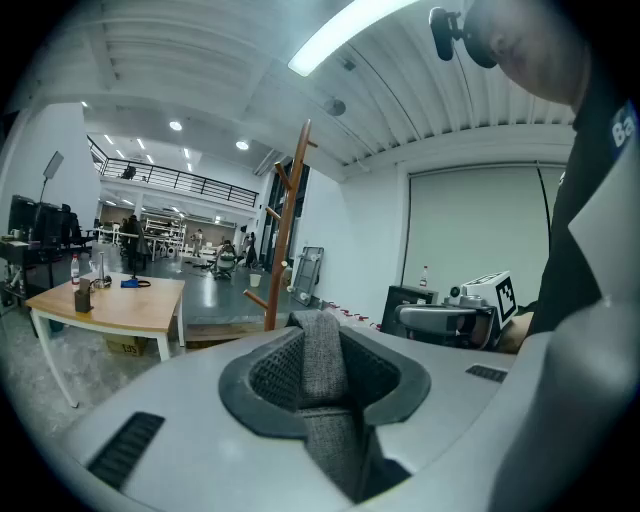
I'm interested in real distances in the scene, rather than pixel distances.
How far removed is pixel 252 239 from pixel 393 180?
527.3 centimetres

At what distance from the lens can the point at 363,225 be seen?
88.25 inches

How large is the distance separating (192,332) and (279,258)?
70.09 inches

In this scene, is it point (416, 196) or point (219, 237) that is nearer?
point (416, 196)

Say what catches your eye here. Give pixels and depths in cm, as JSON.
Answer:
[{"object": "coat rack", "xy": [285, 233], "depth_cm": 47.5}]

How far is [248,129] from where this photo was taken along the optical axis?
1496 millimetres

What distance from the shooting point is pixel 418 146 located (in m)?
1.523

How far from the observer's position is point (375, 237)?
2.065 metres

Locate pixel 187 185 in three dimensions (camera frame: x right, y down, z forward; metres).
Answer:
(-5.228, -2.714, 4.504)

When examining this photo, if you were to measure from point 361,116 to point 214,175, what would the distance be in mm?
6231

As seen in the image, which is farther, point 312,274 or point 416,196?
point 312,274

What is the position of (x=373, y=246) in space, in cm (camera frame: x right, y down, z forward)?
(75.9, -10.8, 206.8)

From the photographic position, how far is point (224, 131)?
368.4 cm

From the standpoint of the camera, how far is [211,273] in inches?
140.11

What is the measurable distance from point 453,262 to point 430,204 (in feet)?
2.637

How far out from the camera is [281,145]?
71.75 inches

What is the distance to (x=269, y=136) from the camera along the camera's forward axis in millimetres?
1644

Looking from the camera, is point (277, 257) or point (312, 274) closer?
point (277, 257)
